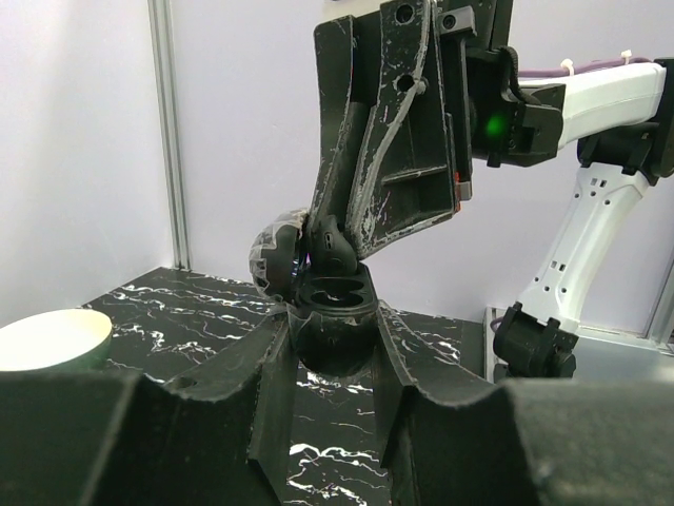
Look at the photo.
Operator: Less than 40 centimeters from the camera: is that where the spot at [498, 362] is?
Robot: no
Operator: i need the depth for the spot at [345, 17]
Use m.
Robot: Close to 0.190 meters.
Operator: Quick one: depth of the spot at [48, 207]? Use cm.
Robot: 69.8 centimeters or so.
